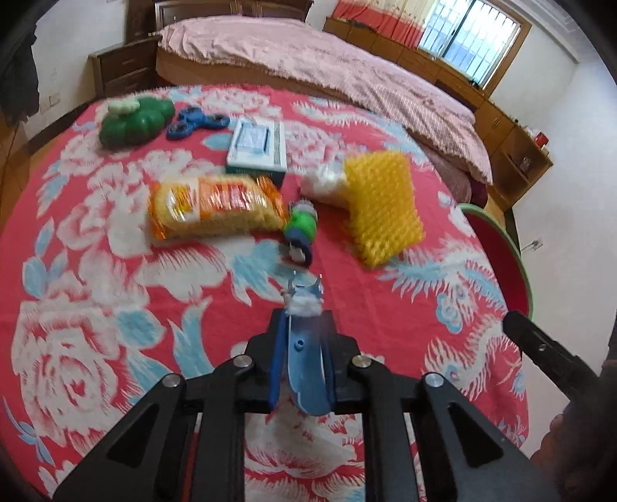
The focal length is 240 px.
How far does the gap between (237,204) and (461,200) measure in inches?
30.38

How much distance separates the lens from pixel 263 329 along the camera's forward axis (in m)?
0.13

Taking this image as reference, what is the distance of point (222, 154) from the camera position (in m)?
0.20

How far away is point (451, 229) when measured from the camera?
9.45 inches

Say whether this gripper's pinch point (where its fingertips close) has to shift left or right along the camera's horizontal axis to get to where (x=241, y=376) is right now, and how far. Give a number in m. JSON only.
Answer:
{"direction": "left", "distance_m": 0.022}

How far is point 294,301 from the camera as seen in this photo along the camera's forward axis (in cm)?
12.0

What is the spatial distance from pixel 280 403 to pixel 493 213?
232.3cm

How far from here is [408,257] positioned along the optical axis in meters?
0.19

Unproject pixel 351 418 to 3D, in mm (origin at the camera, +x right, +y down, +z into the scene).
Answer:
(27, 96, 115)

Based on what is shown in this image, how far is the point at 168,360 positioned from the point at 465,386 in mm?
216

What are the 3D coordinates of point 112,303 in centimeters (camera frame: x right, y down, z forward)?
(-12.0, 3.0, 10.9)

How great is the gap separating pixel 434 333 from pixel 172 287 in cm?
19.1

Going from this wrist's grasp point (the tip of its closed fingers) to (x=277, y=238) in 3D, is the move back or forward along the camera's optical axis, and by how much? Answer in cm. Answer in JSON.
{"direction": "forward", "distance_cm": 3.7}

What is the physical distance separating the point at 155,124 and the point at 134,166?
54 mm

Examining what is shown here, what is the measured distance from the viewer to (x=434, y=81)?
1.93 meters

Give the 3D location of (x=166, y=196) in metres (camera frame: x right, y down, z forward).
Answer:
(-0.090, -0.038, 0.132)

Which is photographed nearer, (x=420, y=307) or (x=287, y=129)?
(x=420, y=307)

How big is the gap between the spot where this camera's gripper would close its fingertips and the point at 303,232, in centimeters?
5.4

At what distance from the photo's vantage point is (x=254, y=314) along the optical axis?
0.443 ft

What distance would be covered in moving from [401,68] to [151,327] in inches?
93.46

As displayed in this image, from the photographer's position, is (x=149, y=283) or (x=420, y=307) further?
(x=420, y=307)

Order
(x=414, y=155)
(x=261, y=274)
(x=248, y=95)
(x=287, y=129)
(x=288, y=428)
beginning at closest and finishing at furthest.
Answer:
(x=288, y=428), (x=261, y=274), (x=287, y=129), (x=248, y=95), (x=414, y=155)

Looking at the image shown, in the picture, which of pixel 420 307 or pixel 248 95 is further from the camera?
pixel 248 95

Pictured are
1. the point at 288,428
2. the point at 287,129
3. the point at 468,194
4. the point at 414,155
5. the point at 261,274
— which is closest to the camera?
the point at 288,428

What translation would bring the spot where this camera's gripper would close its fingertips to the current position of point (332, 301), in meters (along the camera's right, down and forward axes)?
(0.018, -0.005, 0.022)

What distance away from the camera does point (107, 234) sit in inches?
5.06

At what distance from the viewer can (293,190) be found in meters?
0.20
